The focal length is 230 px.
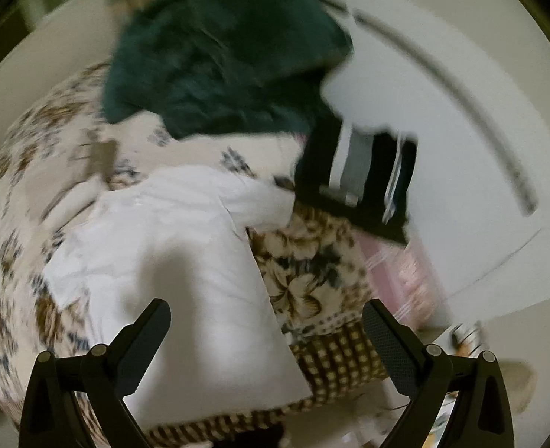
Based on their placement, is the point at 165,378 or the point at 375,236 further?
the point at 375,236

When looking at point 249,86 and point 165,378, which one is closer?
point 165,378

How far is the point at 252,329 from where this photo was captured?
396 millimetres

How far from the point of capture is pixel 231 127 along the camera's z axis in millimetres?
560

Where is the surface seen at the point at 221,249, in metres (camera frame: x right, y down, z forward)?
(-0.107, 0.052, 0.447)

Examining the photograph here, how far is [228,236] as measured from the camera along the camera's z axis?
1.508 ft

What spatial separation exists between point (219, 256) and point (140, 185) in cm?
28.1

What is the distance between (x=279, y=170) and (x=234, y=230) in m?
0.186

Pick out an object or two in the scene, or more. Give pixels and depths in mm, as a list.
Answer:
- flowered bedspread (305, 276): 452 mm
- striped garment (365, 183): 505 mm
- T-shirt (179, 250): 439 mm
- green blanket (224, 60): 549 mm

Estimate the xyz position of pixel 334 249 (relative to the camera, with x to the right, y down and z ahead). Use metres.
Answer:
(0.129, 0.053, 0.478)

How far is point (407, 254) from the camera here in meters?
0.511

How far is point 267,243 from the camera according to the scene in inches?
18.54

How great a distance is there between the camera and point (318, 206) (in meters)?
0.501

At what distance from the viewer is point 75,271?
385mm

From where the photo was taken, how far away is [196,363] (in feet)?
1.159

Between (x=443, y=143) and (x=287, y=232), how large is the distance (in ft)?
1.388

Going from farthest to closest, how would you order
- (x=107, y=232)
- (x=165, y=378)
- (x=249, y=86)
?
1. (x=249, y=86)
2. (x=107, y=232)
3. (x=165, y=378)

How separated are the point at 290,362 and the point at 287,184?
38.7 centimetres
